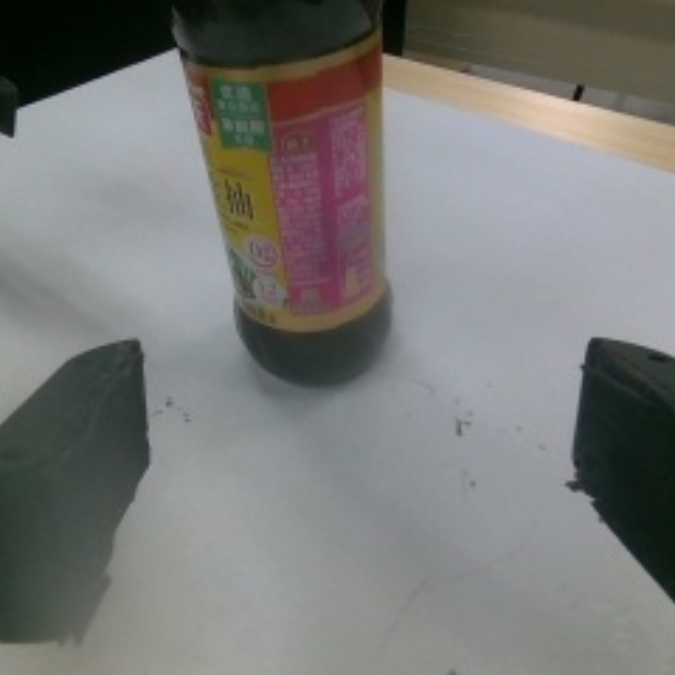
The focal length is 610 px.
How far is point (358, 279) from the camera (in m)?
0.217
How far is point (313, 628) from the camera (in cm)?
18.2
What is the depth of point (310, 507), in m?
0.212
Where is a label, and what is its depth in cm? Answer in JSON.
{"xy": [288, 119], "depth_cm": 17.1}
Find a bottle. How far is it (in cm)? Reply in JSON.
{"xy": [279, 54], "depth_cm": 16.0}
